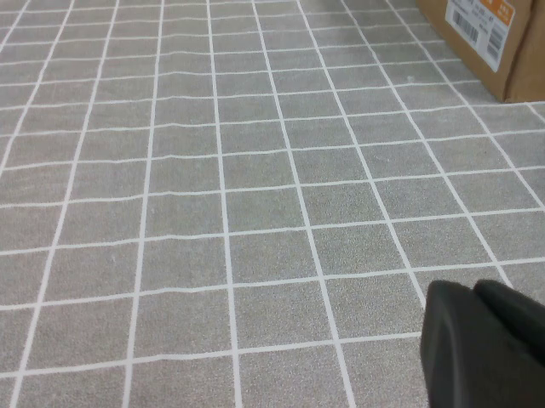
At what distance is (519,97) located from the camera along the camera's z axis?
0.400m

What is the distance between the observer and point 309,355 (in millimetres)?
241

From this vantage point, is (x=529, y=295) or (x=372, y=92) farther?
(x=372, y=92)

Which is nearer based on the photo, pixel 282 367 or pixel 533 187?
pixel 282 367

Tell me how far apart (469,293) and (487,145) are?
0.287m

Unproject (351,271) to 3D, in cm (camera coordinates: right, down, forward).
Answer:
(4.4, 3.3, 27.8)

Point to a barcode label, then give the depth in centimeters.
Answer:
(481, 22), 41.1 centimeters

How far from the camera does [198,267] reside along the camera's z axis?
0.282m

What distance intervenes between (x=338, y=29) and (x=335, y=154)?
20.6cm

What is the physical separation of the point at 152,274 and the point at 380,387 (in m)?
0.130

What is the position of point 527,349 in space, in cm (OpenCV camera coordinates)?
(4.0, 2.2, 8.1)

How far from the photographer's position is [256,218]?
309mm

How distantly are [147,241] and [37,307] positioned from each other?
0.216 ft

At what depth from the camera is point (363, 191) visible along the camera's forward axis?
32.6 centimetres

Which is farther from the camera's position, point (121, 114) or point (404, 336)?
point (121, 114)

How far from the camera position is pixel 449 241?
0.293 m

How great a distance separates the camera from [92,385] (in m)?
0.232

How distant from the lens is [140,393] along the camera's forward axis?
22.9cm
